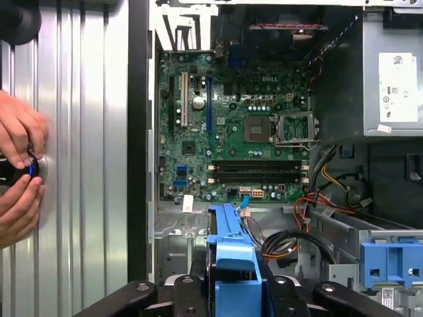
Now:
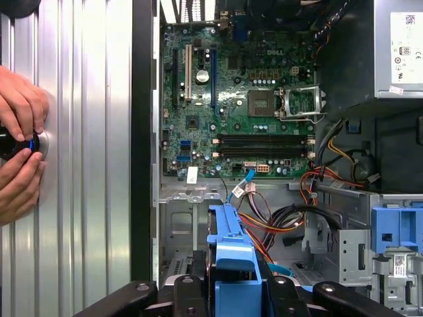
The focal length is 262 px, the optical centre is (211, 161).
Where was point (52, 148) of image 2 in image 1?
[51, 172]
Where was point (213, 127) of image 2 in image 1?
[208, 152]
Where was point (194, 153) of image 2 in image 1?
[190, 179]
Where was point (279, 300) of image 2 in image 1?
on the gripper
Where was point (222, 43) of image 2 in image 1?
[218, 70]
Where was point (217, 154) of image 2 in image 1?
[213, 180]
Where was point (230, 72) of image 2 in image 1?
[225, 99]
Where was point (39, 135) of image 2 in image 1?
[39, 160]
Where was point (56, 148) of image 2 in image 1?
[55, 172]
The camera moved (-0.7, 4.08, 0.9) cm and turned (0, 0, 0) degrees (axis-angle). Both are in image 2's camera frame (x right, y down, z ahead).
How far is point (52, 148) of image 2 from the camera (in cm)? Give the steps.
Match in image 1: (51, 172)
Lens distortion: small
Without the rotation = (51, 172) rotated by (0, 0, 0) degrees = (51, 172)
Shift in y = 172 - 148 = 24 px
Pixels from centre = 172 - 161 = 11 px
Depth = (focal length * move down - pixels from centre * move ahead) / shift = (262 * 4.08 - 11 * 0.9) / 24 = (1068.96 - 9.9) / 24 = 1059.06 / 24 = 44.1 cm
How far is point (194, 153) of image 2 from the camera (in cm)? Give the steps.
Match in image 1: (190, 179)
Lens distortion: small
Without the rotation = (190, 179) rotated by (0, 0, 0) degrees = (190, 179)
Shift in y = 179 - 153 = 26 px
Pixels from centre = 179 - 161 = 18 px
Depth = (focal length * move down - pixels from centre * move ahead) / shift = (262 * 4.08 - 18 * 0.9) / 26 = (1068.96 - 16.2) / 26 = 1052.76 / 26 = 40.5 cm
